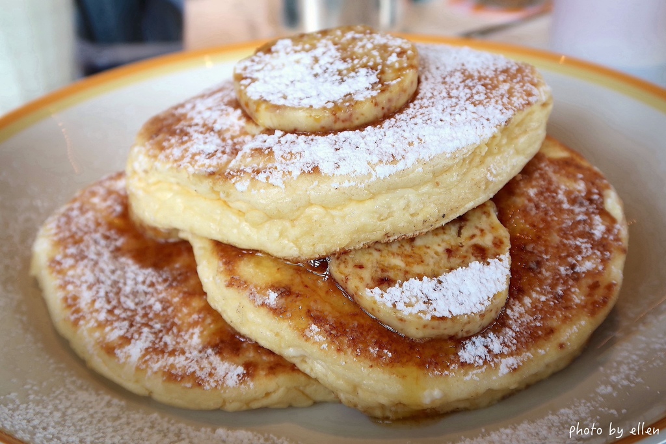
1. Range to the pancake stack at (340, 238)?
19.8 cm
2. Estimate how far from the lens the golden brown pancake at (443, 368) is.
19.0 cm
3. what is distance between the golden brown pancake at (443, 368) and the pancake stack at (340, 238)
4.2 cm
